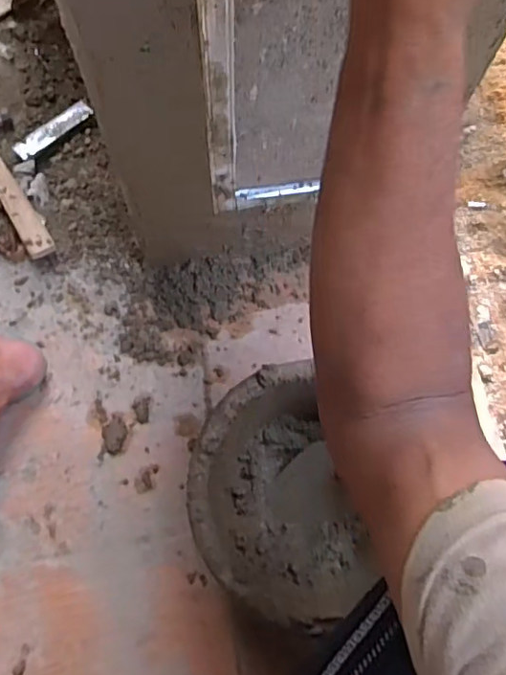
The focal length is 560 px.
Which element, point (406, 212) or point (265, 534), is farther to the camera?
point (265, 534)

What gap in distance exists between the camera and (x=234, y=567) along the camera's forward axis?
60.6 centimetres

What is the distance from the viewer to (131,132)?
1.758 feet

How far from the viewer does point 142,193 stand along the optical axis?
0.648 m

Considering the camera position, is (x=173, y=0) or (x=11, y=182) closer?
(x=173, y=0)

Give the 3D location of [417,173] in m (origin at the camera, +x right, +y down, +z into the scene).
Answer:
(0.086, -0.086, 0.277)

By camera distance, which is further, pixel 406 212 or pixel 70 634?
pixel 70 634

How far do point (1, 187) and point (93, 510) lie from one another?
0.466 metres

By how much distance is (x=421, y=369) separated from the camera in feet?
1.118

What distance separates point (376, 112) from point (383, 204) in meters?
0.049

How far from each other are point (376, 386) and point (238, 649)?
0.502 m

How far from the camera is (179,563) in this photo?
0.752m

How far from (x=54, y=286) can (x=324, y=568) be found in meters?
0.515

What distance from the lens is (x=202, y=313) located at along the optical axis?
82.7 centimetres

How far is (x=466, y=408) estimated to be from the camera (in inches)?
14.50

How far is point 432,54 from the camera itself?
23.8 cm

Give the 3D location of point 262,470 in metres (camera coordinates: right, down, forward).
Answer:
(0.013, 0.156, 0.748)

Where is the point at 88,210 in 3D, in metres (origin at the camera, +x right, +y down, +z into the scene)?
(-0.253, -0.200, 0.842)

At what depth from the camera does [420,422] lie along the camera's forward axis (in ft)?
1.097

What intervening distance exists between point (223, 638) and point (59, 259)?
0.531 m

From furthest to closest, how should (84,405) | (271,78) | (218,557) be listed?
1. (84,405)
2. (218,557)
3. (271,78)

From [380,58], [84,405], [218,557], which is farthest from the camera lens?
[84,405]

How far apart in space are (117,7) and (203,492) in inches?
18.36
